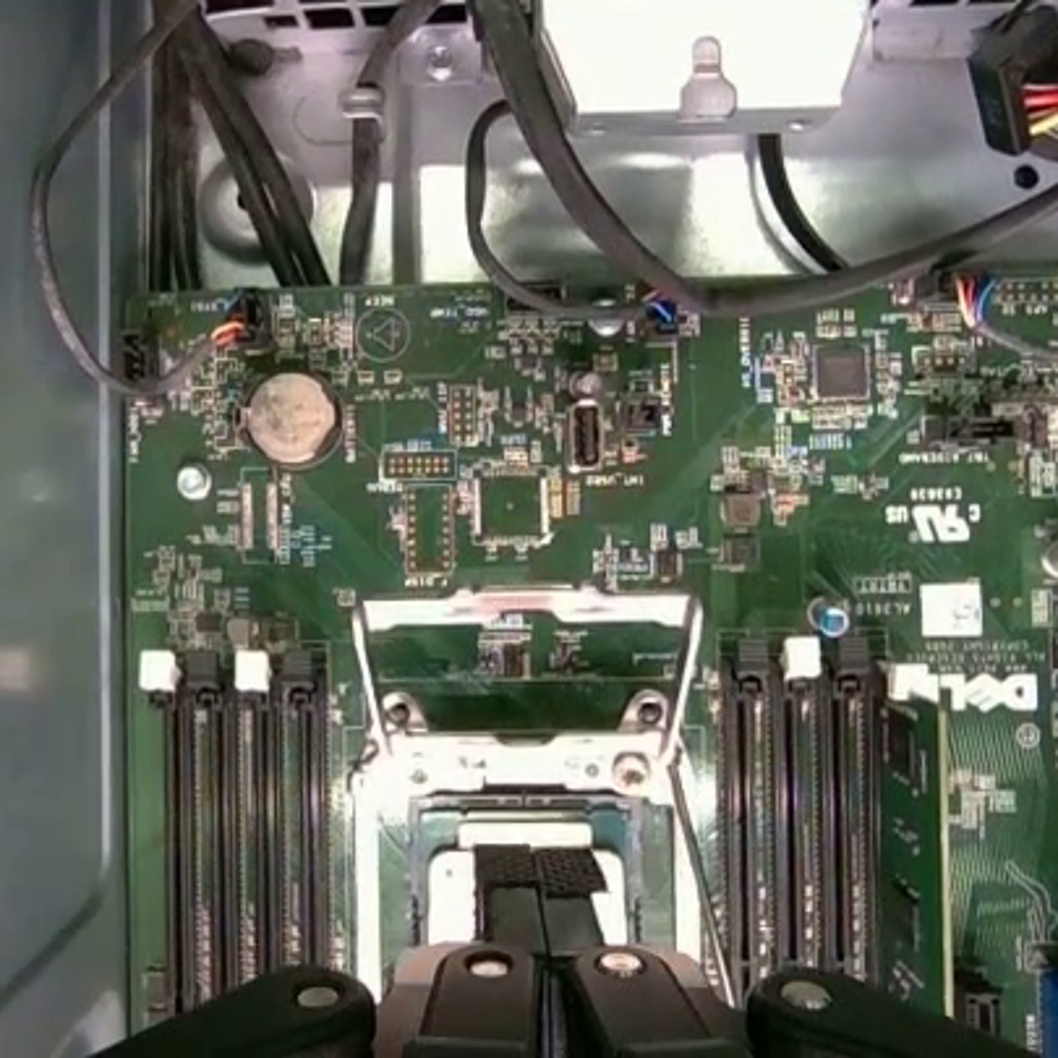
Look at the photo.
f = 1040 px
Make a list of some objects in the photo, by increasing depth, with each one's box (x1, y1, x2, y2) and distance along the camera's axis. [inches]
1. black memory slot: [734, 640, 786, 985], 8.4 in
2. black memory slot: [833, 643, 880, 982], 8.7 in
3. black memory slot: [784, 679, 836, 967], 8.7 in
4. black memory slot: [718, 677, 752, 967], 8.9 in
5. black memory slot: [280, 650, 332, 964], 9.0 in
6. black memory slot: [159, 695, 196, 1014], 9.1 in
7. black memory slot: [253, 695, 287, 972], 9.1 in
8. black memory slot: [204, 690, 246, 993], 9.1 in
9. black memory slot: [178, 653, 227, 1003], 9.1 in
10. black memory slot: [230, 692, 266, 982], 9.1 in
11. black cable: [758, 133, 846, 272], 9.2 in

